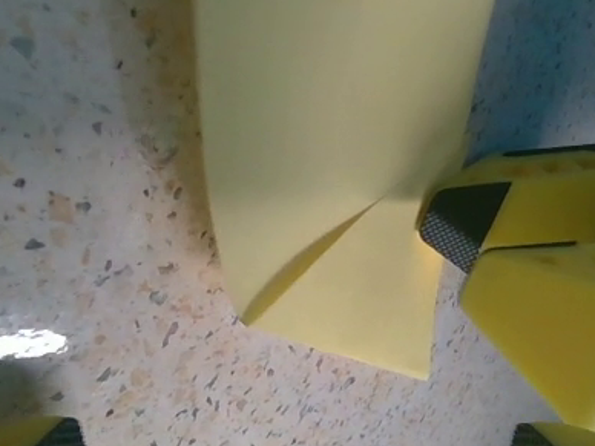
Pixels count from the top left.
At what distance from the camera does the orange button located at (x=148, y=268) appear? I can't find the orange button in this picture.
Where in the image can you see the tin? I'd need a view that shows the tin, and this one doesn't.
